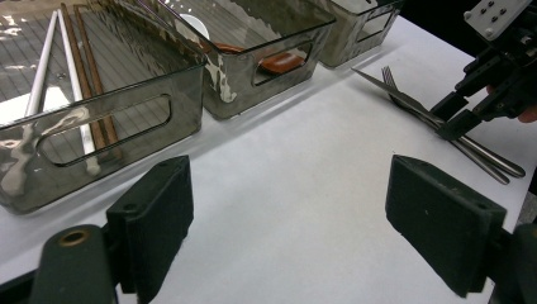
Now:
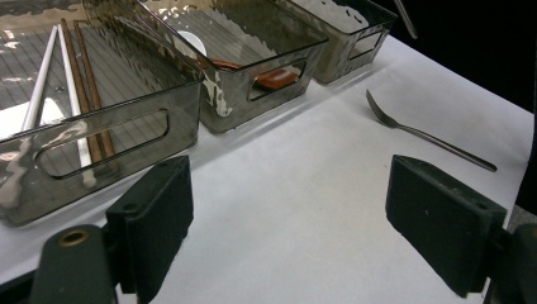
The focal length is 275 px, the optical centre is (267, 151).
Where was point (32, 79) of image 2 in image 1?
[34, 66]
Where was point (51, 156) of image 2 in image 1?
[54, 143]
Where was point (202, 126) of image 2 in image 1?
[205, 111]
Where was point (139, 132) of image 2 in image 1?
[142, 118]
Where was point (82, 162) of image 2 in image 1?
[86, 149]
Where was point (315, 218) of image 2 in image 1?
[322, 205]
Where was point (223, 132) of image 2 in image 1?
[227, 118]
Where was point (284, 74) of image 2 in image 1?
[289, 57]
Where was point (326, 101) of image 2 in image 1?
[333, 86]
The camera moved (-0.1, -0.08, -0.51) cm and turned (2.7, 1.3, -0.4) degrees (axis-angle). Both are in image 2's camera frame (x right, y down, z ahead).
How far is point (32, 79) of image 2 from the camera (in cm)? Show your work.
Match in image 1: (34, 66)
Lens distortion: small
With the camera's turn undone = (34, 66) rotated by (-2.7, -1.3, 0.4) degrees = (27, 77)
Shift in x = 27 - 32 = -5 px, too small to triangulate
Depth by eye: about 26.6 cm
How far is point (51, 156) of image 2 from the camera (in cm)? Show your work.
Match in image 1: (54, 143)
Lens distortion: small
With the camera's turn undone = (54, 143) rotated by (-2.7, -1.3, 0.4) degrees = (44, 154)
Shift in x = 44 - 51 = -7 px, too small to triangulate
Depth by eye: about 21.7 cm
